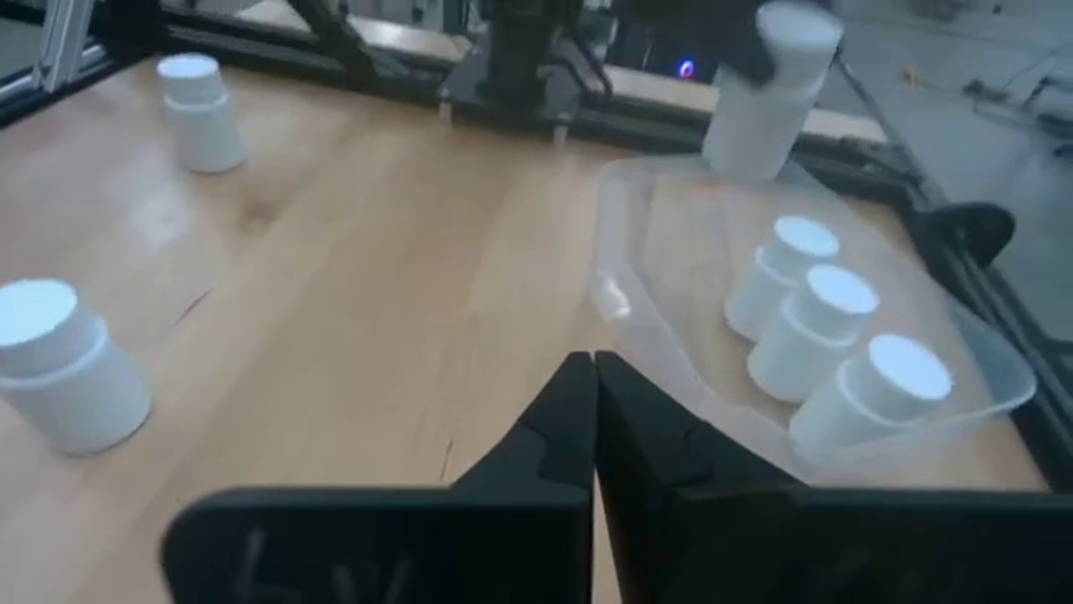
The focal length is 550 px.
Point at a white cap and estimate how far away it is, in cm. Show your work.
Pixel: (188, 72)
Edges: (163, 87), (218, 71)
Size in the image = sqrt((218 - 163)**2 + (87 - 71)**2) = 57 px
Real size ~ 3.5 cm
Distance = focal length * real size / size in the image = 550 * 3.5 / 57 = 33.8 cm
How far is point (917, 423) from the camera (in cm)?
23.4
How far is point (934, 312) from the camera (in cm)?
27.8
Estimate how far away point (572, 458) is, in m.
0.065
